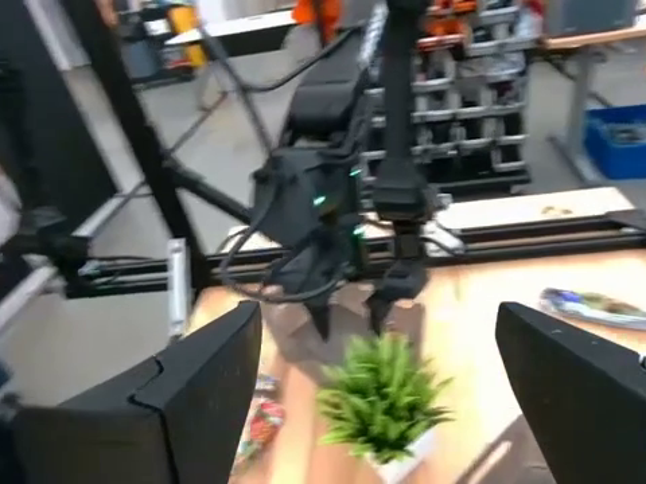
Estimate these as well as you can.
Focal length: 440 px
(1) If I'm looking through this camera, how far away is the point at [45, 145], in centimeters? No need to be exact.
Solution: 270
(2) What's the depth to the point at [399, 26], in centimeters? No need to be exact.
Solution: 54
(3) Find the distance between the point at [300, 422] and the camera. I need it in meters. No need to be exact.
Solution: 0.52
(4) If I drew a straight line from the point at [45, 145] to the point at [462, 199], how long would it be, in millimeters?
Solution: 2499
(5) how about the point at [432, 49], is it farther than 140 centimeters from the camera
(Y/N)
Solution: Y
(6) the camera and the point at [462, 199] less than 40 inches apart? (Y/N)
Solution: N
